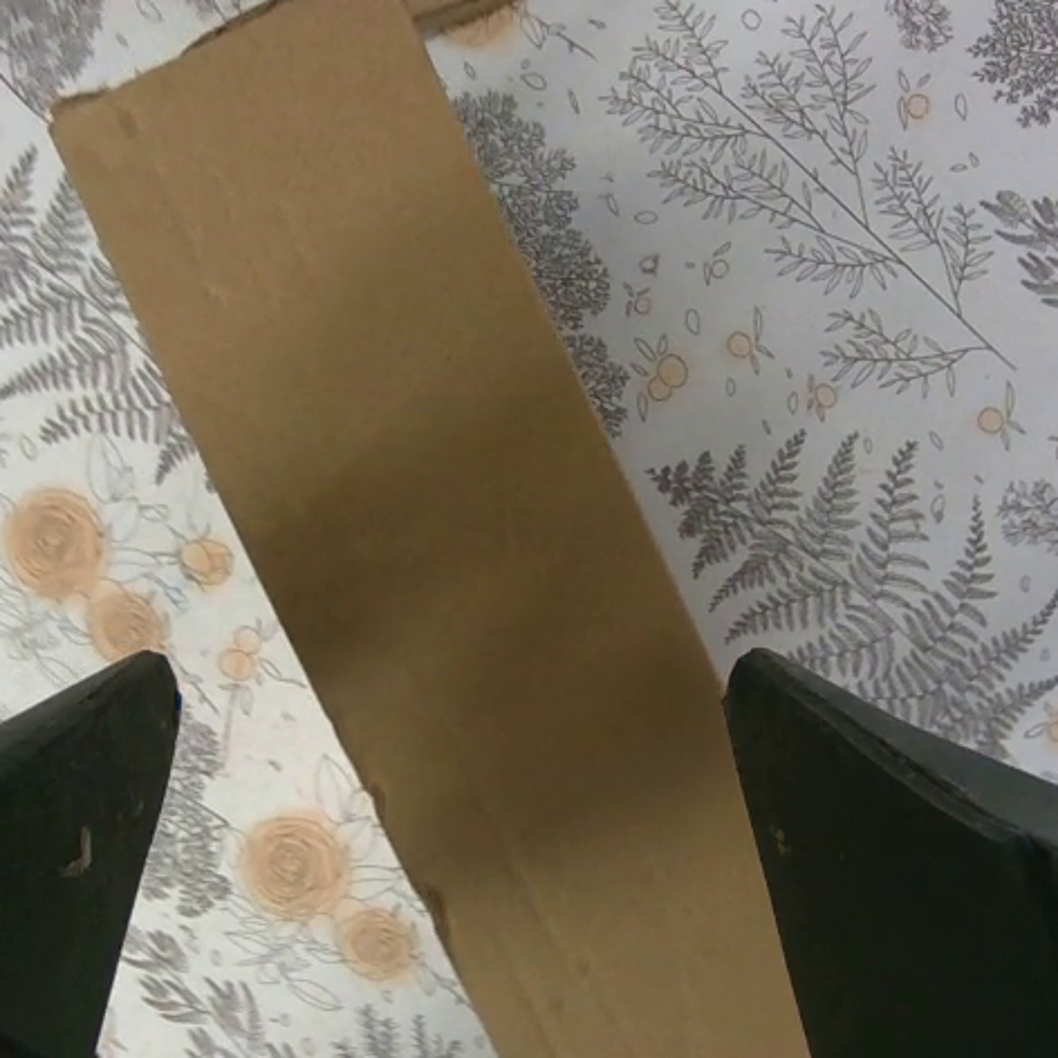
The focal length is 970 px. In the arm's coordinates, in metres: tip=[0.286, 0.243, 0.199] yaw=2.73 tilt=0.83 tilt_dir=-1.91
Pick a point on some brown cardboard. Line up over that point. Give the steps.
Brown cardboard: pixel (297, 218)
Where the gripper would land: (455, 658)
Error right in the picture ≈ -0.024 m
Error up in the picture ≈ 0.070 m
Picture right, in the arm's axes = (cos(yaw), sin(yaw)) = (cos(2.73), sin(2.73)) = (-0.916, 0.400)
Picture up, in the arm's axes = (-sin(yaw), cos(yaw)) = (-0.400, -0.916)
Move = error right * picture right + error up * picture up = -0.024 * (-0.916, 0.400) + 0.070 * (-0.400, -0.916) = (-0.006, -0.074) m
Target = tip + move = (0.286, 0.243) + (-0.006, -0.074) = (0.280, 0.169) m
Distance to move = sqrt((-0.006)^2 + (-0.074)^2) = 0.074 m
Lined up before moving (within 0.02 m)? 0.074 >= 0.02, so no
